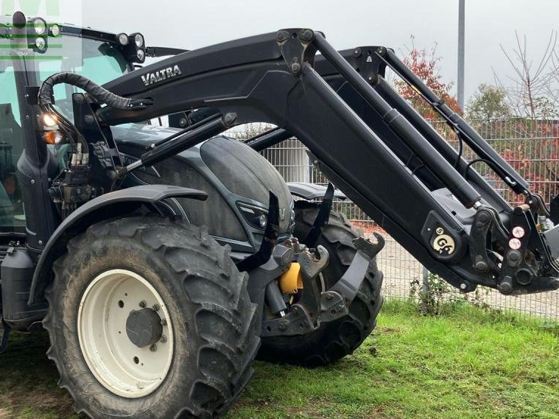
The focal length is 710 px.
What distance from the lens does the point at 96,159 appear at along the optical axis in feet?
14.6

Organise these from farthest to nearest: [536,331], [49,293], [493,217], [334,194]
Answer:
[536,331] → [334,194] → [49,293] → [493,217]

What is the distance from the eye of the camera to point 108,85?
448 cm

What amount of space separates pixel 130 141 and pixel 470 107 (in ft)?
54.3

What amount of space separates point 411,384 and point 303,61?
2.54m

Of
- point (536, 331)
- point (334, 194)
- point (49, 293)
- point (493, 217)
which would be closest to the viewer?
point (493, 217)

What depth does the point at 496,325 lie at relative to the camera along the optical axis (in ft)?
23.6

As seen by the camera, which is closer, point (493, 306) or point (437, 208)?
point (437, 208)

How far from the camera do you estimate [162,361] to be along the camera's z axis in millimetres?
4033

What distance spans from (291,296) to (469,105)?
1663cm

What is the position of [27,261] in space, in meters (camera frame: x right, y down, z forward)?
(-1.60, 0.33, 4.40)

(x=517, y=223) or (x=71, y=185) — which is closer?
(x=517, y=223)

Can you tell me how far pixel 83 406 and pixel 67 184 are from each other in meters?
1.38

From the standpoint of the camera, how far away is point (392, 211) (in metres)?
3.75

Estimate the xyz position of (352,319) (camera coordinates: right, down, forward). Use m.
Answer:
(0.54, 0.82, 5.29)

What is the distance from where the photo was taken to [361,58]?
464 centimetres

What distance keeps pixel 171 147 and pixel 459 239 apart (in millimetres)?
1807

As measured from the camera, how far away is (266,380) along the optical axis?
16.7ft

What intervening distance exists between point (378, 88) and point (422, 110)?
6.29 meters

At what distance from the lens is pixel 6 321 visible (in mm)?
4349

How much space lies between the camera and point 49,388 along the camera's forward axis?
480cm

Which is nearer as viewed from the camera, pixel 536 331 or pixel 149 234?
pixel 149 234

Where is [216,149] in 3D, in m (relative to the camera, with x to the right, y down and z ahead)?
(-0.42, -0.40, 4.72)
